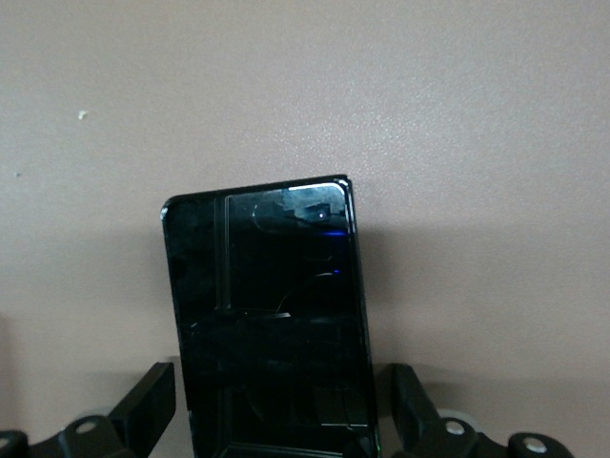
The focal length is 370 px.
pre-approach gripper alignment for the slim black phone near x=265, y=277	left by 0.4 cm and up by 5.1 cm
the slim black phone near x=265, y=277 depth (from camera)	12.5 cm
